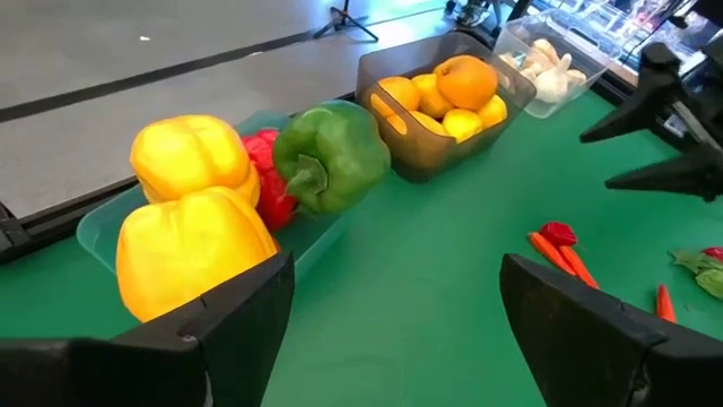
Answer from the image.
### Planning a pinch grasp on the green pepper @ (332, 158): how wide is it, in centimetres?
7.3 centimetres.

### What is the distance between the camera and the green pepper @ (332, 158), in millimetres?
235 millimetres.

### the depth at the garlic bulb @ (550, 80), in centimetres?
52.7 centimetres.

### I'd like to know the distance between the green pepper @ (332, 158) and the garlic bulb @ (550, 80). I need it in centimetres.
43.8 centimetres.

